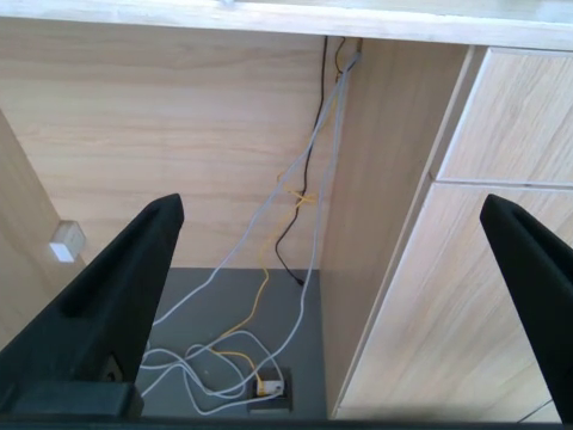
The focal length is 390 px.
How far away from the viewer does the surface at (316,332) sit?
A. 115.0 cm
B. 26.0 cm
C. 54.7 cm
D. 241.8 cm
A. 115.0 cm
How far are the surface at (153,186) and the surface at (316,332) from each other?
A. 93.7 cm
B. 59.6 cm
B. 59.6 cm
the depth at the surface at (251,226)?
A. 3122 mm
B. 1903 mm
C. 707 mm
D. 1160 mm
D. 1160 mm
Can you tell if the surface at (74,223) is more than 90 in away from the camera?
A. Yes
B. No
B. No
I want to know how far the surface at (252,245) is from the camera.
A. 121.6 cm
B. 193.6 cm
A. 121.6 cm
